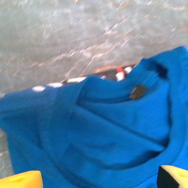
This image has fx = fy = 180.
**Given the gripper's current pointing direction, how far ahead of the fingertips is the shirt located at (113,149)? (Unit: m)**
0.069

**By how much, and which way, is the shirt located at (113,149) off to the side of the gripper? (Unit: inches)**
right: 0.5

